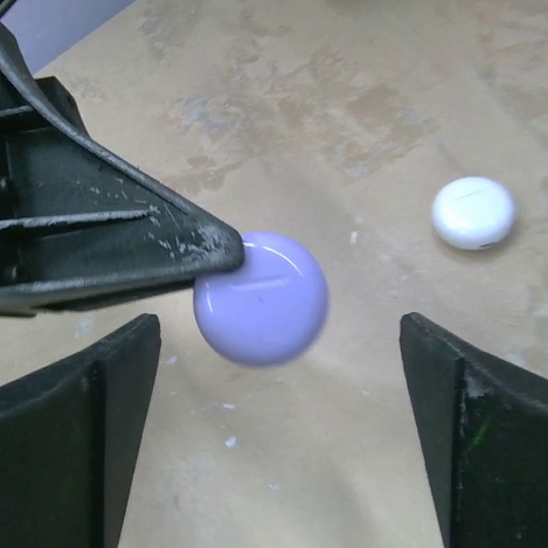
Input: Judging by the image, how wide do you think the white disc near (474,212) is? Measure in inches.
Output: About 1.9 inches.
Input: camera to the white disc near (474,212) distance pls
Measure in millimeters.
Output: About 281 millimeters.
